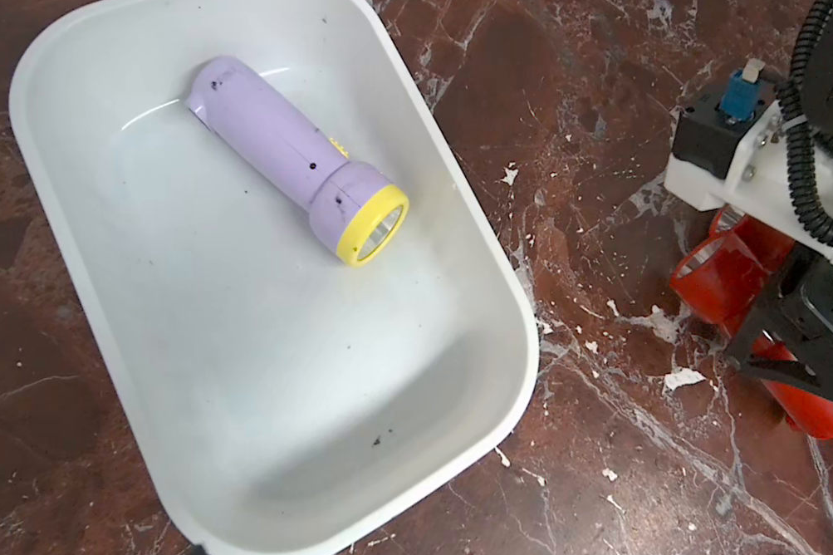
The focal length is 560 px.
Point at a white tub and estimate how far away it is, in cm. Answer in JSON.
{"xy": [314, 383], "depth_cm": 28.8}
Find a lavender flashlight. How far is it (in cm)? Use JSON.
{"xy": [347, 196], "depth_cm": 27.3}
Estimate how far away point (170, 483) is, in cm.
20.4
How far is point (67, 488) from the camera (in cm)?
25.1
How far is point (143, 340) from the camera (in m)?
0.263
